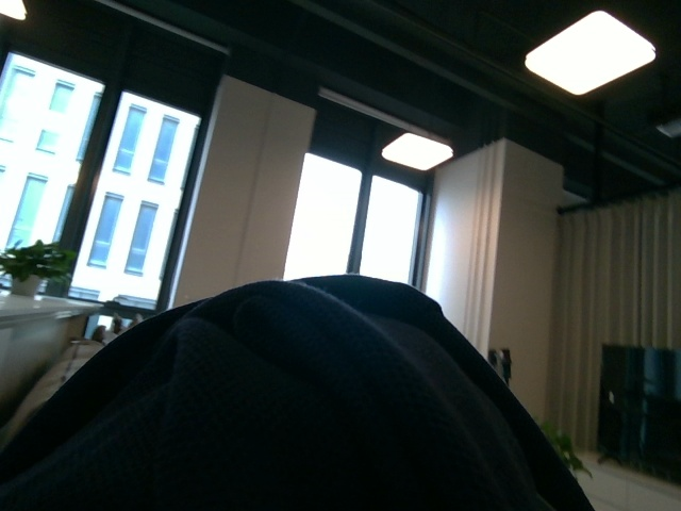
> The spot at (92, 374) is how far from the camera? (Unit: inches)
3.5 inches
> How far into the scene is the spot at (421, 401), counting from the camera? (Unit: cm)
6.6 centimeters
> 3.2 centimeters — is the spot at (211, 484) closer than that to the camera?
No
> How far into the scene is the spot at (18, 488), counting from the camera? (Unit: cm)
6.8 centimeters
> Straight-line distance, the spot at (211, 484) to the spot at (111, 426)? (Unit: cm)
2.2 centimeters
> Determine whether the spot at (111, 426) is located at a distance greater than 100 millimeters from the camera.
No
